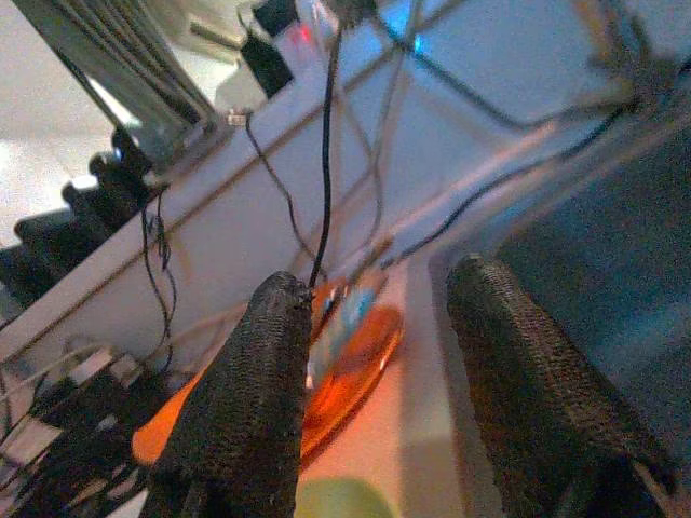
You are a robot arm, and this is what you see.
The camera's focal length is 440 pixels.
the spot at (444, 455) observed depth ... 20 cm
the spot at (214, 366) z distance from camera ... 7 cm
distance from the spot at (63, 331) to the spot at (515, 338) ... 72 cm
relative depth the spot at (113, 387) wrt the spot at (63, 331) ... -8 cm
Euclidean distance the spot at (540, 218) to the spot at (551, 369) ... 36 cm
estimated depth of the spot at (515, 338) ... 7 cm
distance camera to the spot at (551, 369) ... 6 cm
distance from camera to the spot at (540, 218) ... 39 cm
